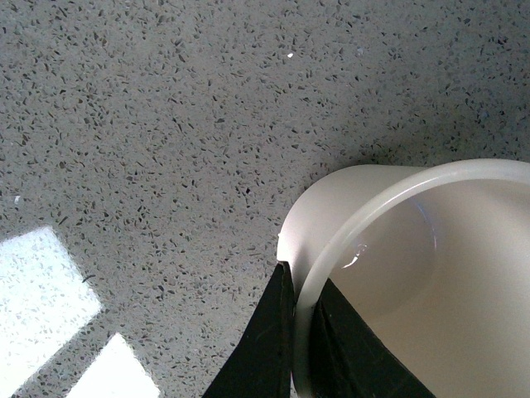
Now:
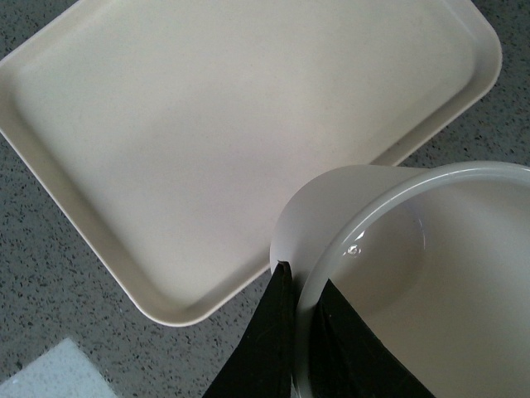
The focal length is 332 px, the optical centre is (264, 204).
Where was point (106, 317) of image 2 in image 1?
out of view
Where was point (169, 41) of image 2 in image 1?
out of view
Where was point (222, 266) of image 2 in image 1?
out of view
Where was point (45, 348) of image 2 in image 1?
out of view
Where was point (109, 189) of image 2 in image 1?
out of view
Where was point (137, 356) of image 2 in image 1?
out of view
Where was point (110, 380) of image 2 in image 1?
out of view
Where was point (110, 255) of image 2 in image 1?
out of view
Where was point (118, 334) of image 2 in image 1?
out of view
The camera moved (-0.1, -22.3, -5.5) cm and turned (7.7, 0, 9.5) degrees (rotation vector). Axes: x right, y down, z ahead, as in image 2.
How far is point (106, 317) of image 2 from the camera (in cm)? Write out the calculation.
Match in image 1: out of view, so can't triangulate
Depth by eye ≈ 22.1 cm
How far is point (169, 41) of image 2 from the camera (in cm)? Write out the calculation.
Match in image 1: out of view, so can't triangulate
Depth by eye ≈ 23.3 cm
